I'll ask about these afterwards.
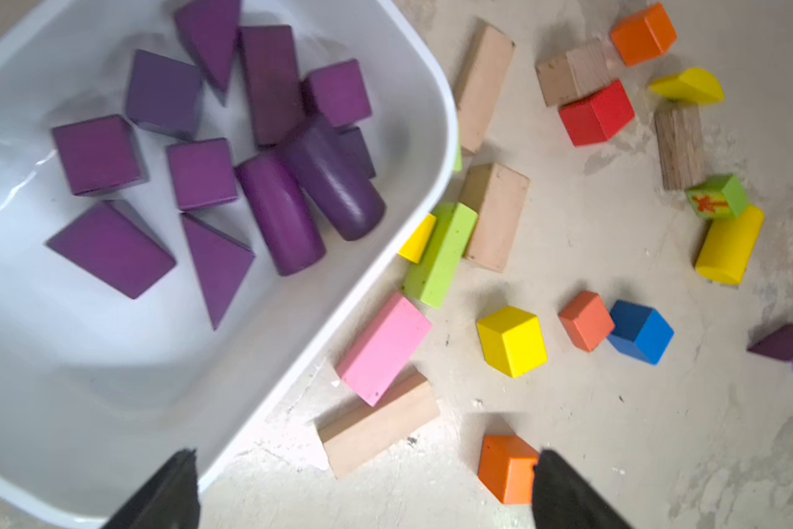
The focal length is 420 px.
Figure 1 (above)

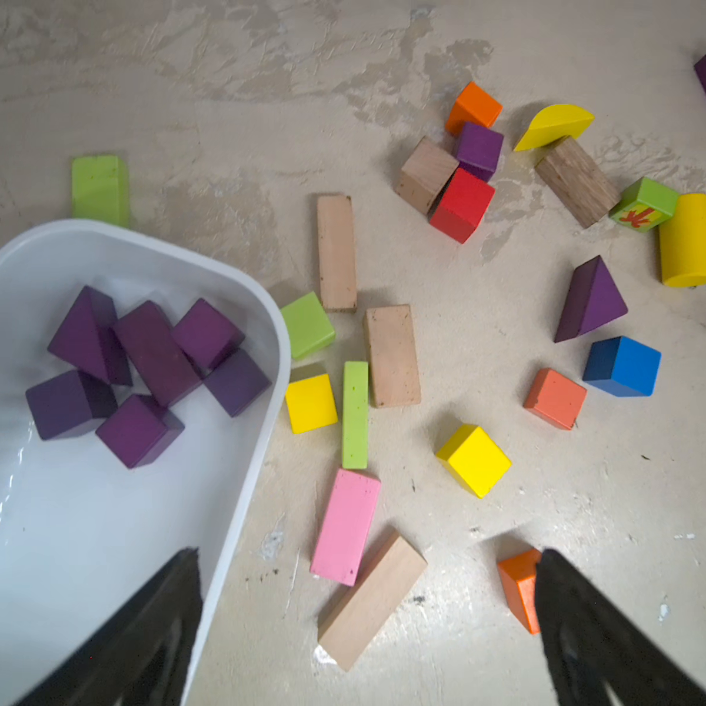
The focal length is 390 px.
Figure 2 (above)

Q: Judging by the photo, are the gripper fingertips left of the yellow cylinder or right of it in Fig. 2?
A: Left.
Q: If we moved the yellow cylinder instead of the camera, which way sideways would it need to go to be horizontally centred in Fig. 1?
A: Left.
